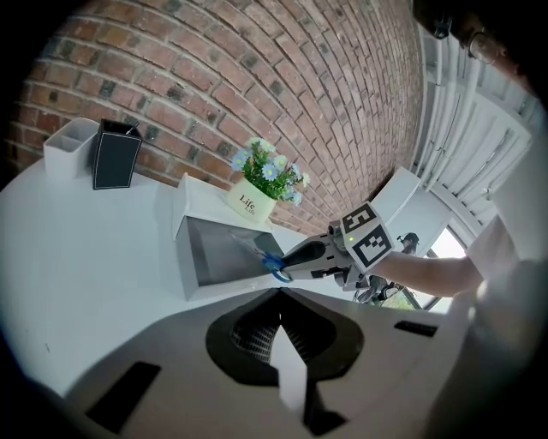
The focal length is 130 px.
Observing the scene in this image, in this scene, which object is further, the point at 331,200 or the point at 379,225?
the point at 331,200

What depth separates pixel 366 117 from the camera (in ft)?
1.517

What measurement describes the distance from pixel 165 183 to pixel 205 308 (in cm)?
40.4

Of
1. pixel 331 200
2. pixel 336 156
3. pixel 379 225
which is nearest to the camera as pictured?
pixel 379 225

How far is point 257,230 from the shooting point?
322 millimetres

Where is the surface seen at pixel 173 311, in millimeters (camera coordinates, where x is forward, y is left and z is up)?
(125, 137, -121)

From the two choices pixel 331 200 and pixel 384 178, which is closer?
pixel 331 200

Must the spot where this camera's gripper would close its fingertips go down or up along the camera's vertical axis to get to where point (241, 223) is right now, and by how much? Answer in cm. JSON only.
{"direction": "up", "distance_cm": 5.1}

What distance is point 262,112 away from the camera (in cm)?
30.9

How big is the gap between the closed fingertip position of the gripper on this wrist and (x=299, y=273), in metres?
0.120

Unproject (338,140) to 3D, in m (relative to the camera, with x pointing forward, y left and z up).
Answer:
(0.505, -0.295, 0.382)

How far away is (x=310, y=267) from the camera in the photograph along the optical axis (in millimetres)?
207

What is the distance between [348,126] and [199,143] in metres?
0.622

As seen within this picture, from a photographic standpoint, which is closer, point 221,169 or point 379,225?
point 379,225

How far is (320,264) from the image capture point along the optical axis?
0.202 metres

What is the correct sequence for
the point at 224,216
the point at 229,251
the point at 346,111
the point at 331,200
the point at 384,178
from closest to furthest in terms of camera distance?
the point at 224,216 → the point at 229,251 → the point at 346,111 → the point at 331,200 → the point at 384,178

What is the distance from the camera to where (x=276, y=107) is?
1.029 ft

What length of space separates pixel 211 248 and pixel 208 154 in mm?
266

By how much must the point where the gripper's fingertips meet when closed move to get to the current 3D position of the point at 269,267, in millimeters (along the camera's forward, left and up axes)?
(130, 19, -33)

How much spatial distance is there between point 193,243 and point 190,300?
4.33 inches

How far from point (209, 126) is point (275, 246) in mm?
375

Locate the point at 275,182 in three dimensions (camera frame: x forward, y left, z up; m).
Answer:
(0.282, 0.000, 0.090)

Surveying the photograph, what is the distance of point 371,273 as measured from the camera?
223 mm

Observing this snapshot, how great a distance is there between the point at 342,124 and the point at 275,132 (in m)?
0.339

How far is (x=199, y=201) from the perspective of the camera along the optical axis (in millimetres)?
230

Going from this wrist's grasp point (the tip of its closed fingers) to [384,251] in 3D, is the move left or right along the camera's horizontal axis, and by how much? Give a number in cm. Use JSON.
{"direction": "right", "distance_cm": 15.6}

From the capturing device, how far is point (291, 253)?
25.5 centimetres
